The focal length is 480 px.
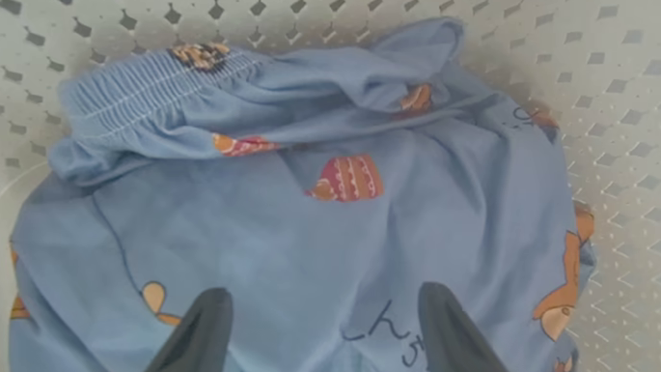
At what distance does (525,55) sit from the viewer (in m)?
0.164

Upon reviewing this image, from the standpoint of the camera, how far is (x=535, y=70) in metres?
0.168

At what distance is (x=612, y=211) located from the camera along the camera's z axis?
17.3 centimetres

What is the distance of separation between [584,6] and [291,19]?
86 mm

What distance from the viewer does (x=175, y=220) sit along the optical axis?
0.438 ft

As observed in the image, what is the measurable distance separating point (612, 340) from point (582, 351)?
16 millimetres

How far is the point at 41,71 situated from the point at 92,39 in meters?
0.020

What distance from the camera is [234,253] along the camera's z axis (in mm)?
130

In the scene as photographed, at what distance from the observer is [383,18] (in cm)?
14.9

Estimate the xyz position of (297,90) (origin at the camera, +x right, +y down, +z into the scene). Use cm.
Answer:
(-0.9, -2.6, 13.0)

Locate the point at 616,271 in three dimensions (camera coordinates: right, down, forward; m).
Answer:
(0.111, 0.033, 0.179)

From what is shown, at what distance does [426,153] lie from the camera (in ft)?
0.431

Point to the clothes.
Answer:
(318, 264)

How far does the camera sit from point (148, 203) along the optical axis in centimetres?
13.4

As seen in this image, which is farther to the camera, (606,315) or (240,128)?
(606,315)

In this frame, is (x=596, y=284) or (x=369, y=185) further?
(x=596, y=284)

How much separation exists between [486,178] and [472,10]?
53 mm
